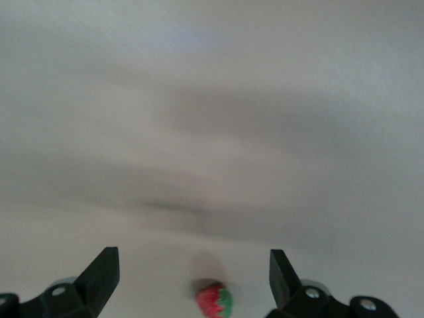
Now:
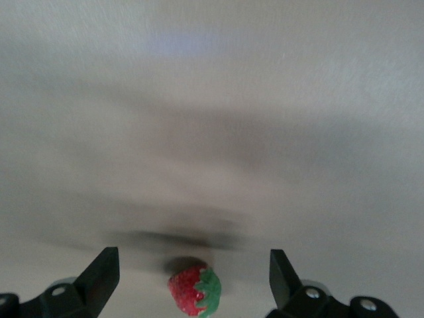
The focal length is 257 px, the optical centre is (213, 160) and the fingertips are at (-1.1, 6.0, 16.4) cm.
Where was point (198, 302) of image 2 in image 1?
[218, 312]
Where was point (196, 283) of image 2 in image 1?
[216, 300]
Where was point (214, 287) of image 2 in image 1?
[229, 301]
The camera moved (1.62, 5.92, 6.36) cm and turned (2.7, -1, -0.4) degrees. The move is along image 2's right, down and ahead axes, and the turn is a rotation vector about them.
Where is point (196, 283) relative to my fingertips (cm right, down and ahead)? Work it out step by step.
In image 1: (216, 300)
Lens distortion: small
With the camera's turn undone = (216, 300) rotated by (-2.7, 1, 0.4) degrees = (220, 316)
Disparity in y = 316 − 283 = 33 px
Pixels from centre = 316 − 160 = 156 px
Depth = (focal length × move down − pixels from centre × move ahead) / disparity = (257 × 5.92 − 156 × 6.36) / 33 = (1521.44 − 992.16) / 33 = 529.28 / 33 = 16.0 cm
Right of the camera = (x − centre x) × depth / focal length = (196 − 213) × 16.0 / 257 = -1.1 cm
Down from the camera = (y − centre y) × depth / focal length = (283 − 160) × 16.0 / 257 = 7.7 cm
Offset = (right, down, depth) − fingertips = (-1.1, 7.7, 16.0) − (-1.1, 6.0, 16.4) = (0.0, 1.7, -0.4) cm
Is that point where the fingertips would close? maybe
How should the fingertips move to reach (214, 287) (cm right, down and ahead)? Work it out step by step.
In image 1: (229, 301)
Lens distortion: small
With the camera's turn undone = (229, 301) rotated by (-2.7, 1, 0.4) degrees = (233, 318)
Disparity in y = 318 − 287 = 31 px
Pixels from centre = 318 − 160 = 158 px
Depth = (focal length × move down − pixels from centre × move ahead) / disparity = (257 × 5.92 − 158 × 6.36) / 31 = (1521.44 − 1004.88) / 31 = 516.56 / 31 = 16.7 cm
Right of the camera = (x − centre x) × depth / focal length = (214 − 213) × 16.7 / 257 = 0.1 cm
Down from the camera = (y − centre y) × depth / focal length = (287 − 160) × 16.7 / 257 = 8.3 cm
Offset = (right, down, depth) − fingertips = (0.1, 8.3, 16.7) − (-1.1, 6.0, 16.4) = (1.2, 2.3, 0.3) cm
Is that point where the fingertips would close? no
